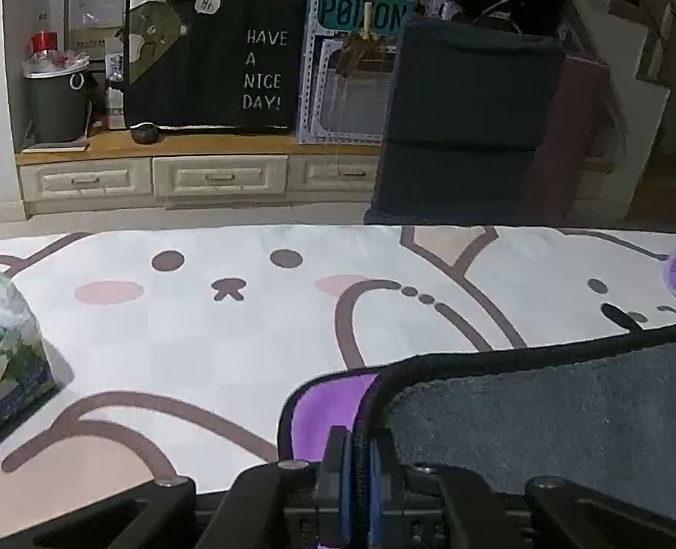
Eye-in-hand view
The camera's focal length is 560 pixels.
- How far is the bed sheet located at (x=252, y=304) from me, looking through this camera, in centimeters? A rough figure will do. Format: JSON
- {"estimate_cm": 37}
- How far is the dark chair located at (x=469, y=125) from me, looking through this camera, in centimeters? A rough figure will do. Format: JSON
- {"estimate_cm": 109}
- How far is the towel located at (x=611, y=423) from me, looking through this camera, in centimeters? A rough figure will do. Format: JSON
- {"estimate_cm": 18}
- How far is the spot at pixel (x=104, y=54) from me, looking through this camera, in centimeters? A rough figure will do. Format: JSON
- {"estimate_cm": 184}
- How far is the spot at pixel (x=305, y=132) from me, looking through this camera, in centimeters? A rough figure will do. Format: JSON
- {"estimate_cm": 194}
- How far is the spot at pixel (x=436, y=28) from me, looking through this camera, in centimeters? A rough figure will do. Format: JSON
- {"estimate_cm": 96}
